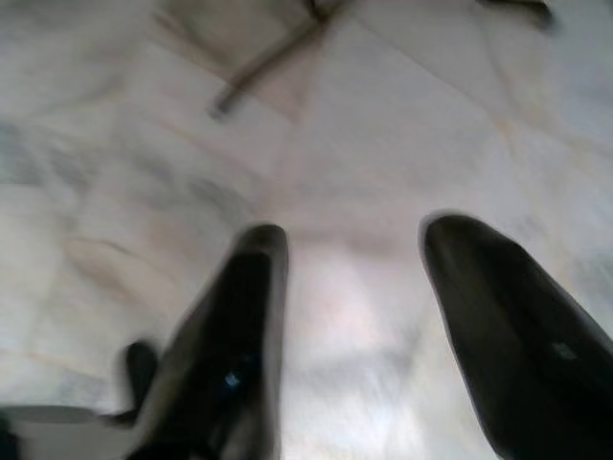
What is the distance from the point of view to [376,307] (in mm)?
639

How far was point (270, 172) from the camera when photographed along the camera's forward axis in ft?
2.238

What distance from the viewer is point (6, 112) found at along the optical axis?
31.21 inches

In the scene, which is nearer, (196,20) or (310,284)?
(310,284)

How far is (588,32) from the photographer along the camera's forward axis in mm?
796

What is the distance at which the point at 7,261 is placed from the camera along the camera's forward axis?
0.678 m

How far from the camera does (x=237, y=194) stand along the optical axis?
26.67 inches

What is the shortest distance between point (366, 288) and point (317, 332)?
108 mm

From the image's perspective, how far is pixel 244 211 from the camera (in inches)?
26.28

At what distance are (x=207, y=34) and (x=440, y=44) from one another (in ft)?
1.583

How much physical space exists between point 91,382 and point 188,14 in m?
0.727

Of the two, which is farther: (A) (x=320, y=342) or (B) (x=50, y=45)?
(B) (x=50, y=45)

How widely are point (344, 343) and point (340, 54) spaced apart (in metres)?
0.555

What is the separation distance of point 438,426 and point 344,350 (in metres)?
0.189

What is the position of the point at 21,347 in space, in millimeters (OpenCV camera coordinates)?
(-467, 197, 626)

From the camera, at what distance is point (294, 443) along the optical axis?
23.90 inches

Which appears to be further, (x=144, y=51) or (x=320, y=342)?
(x=144, y=51)

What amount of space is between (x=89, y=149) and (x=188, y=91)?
0.229 metres

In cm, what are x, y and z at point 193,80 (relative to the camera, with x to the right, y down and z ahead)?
(-23.1, -29.8, 78.1)

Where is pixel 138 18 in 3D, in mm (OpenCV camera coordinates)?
(-358, -439, 809)

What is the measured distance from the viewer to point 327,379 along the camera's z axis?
62.2cm
